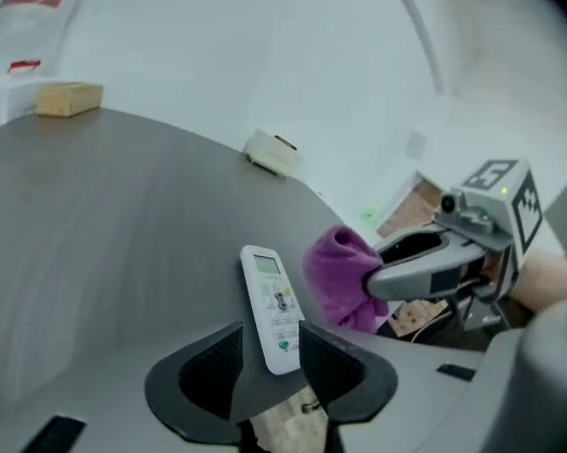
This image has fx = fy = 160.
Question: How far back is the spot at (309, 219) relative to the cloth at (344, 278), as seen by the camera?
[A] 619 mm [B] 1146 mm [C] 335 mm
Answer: [C] 335 mm

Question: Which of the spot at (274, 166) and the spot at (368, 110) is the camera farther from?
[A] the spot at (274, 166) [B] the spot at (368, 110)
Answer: [B] the spot at (368, 110)

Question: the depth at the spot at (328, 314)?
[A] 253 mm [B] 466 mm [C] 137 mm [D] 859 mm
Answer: [C] 137 mm

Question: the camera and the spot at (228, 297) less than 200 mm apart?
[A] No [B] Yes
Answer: [B] Yes

